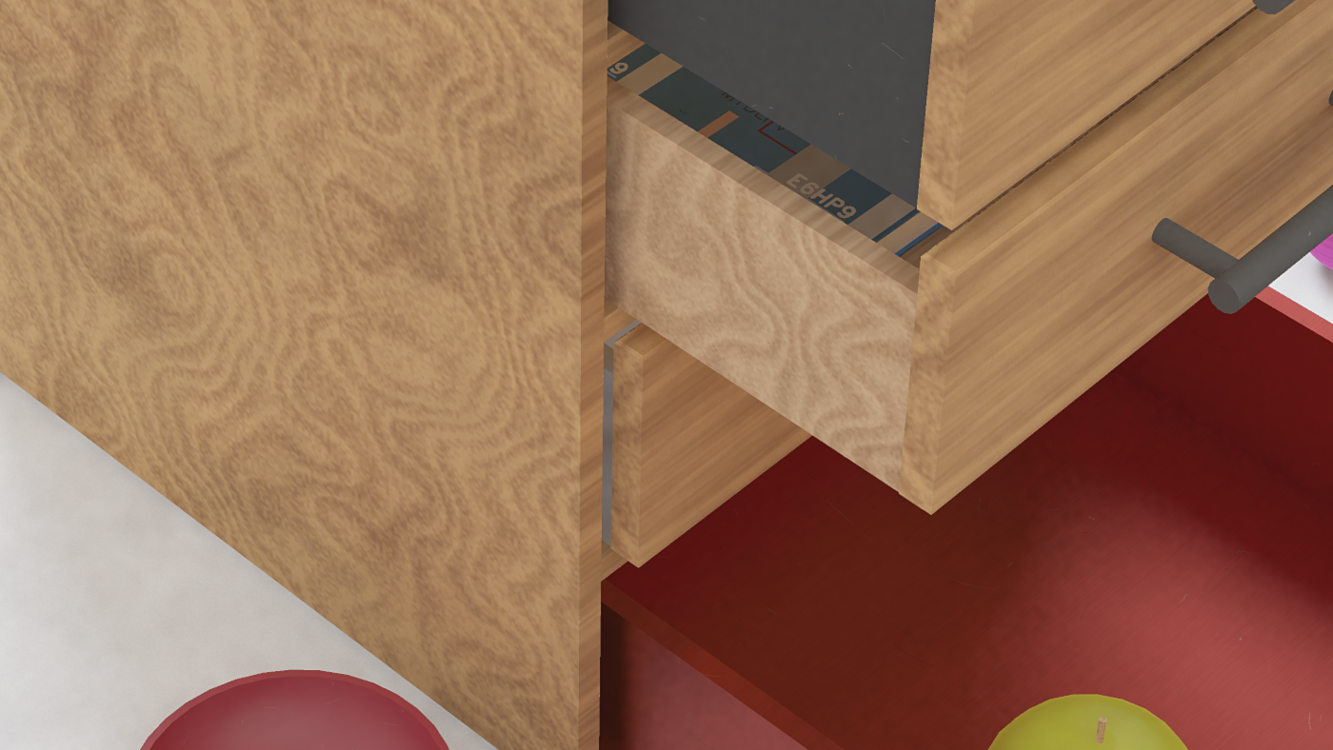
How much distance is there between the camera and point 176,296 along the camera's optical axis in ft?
4.049

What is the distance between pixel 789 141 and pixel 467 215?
10.4 cm

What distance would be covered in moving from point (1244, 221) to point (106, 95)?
14.95 inches

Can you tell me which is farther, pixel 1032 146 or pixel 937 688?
pixel 937 688

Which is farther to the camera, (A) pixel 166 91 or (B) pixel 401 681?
(B) pixel 401 681

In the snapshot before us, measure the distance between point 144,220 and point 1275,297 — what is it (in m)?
0.398

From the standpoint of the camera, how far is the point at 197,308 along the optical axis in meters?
1.228

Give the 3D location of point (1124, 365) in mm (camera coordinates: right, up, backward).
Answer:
(172, 4, -1354)

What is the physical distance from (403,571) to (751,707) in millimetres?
146

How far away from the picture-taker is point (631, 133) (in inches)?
40.38

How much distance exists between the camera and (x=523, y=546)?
1155 mm

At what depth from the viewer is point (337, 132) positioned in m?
1.105

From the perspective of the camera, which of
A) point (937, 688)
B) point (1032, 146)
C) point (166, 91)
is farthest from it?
point (937, 688)

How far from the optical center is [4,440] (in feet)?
4.404

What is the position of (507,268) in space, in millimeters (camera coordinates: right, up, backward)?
(-47, 32, -1076)

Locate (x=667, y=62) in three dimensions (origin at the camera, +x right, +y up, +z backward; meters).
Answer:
(0.000, 0.098, -1.132)

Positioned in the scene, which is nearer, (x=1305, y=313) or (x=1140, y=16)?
(x=1140, y=16)

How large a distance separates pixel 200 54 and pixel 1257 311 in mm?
394

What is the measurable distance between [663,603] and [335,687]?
12.2 centimetres

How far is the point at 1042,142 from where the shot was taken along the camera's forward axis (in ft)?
3.137

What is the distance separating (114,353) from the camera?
1.290 metres

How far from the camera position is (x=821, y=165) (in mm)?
1098

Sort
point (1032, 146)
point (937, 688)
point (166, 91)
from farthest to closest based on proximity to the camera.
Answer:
point (937, 688) → point (166, 91) → point (1032, 146)
